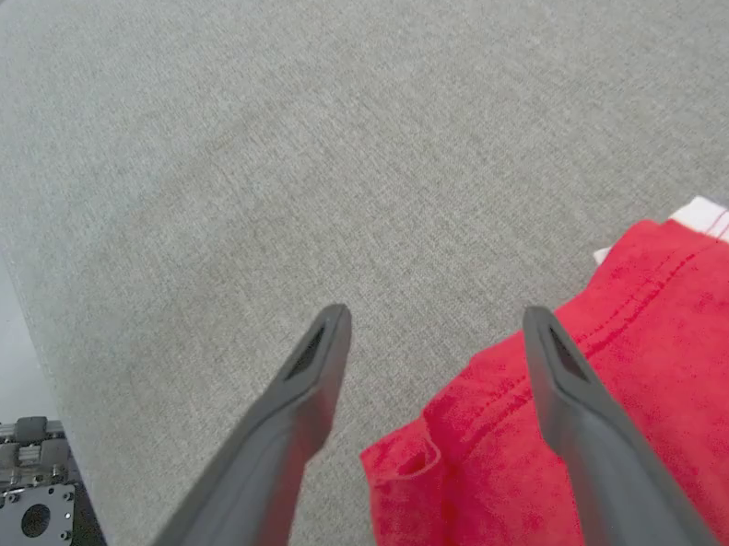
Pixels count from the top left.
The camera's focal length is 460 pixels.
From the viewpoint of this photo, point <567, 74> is 8 in away.
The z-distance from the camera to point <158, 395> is 7 in.
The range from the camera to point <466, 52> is 8 in.
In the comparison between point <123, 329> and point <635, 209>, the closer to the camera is point <635, 209>.
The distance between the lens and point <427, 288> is 7 in.
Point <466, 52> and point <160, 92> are 6 in apart.
